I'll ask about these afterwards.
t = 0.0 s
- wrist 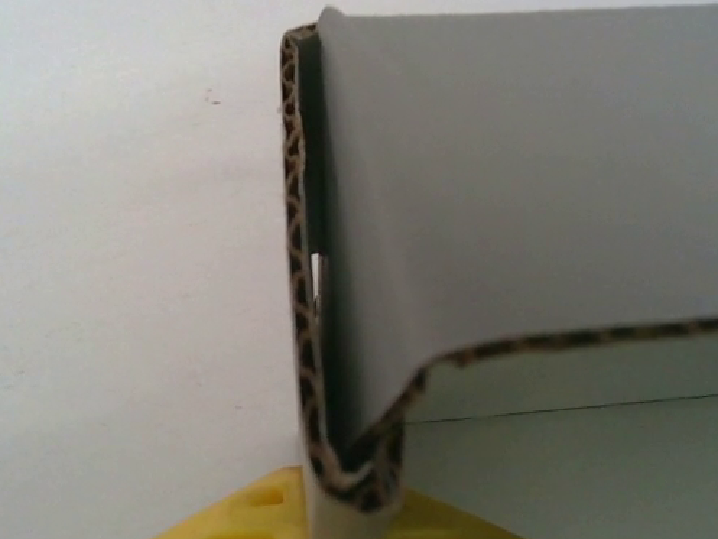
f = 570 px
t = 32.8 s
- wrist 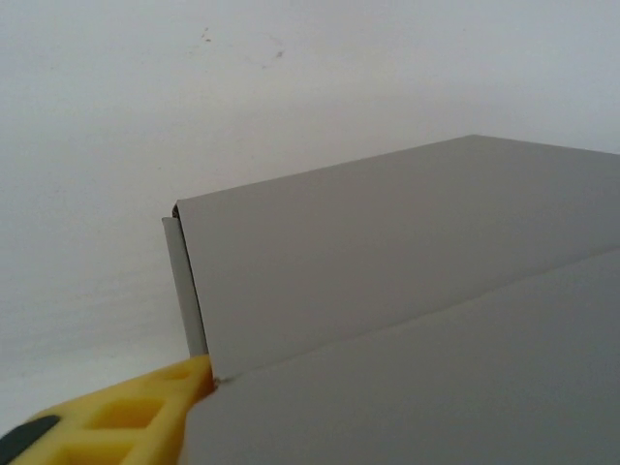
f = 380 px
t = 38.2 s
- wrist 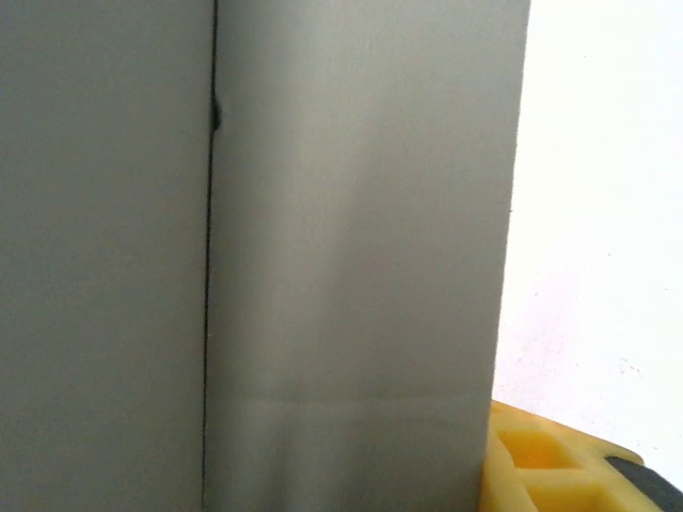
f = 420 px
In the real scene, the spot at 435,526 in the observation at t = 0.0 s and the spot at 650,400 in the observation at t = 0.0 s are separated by 9.4 cm, point to point.
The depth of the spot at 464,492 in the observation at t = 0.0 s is 12.7 cm.
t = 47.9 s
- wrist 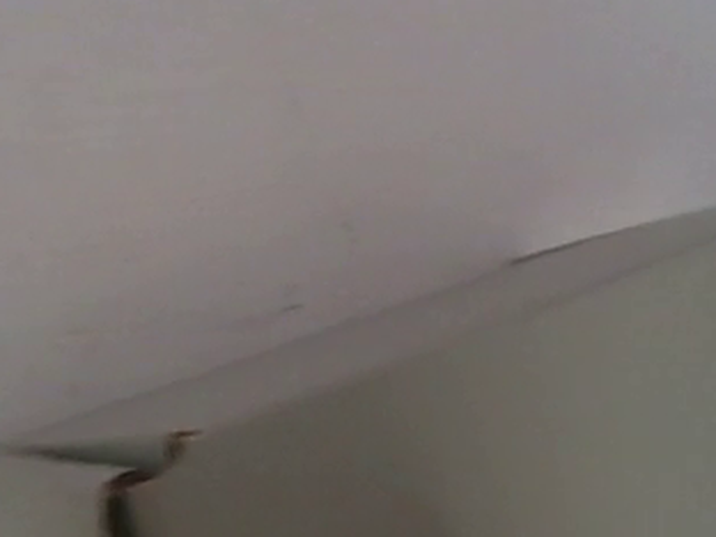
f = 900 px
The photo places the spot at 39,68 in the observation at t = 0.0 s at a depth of 18.3 cm.
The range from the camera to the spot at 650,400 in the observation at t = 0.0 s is 14.2 cm.
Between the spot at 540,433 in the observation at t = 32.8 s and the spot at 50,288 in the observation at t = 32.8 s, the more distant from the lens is the spot at 50,288 in the observation at t = 32.8 s.
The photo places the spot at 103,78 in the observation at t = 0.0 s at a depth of 18.4 cm.
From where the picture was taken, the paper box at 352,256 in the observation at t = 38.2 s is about 5.6 cm away.
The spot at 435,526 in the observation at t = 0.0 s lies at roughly 7.2 cm from the camera.
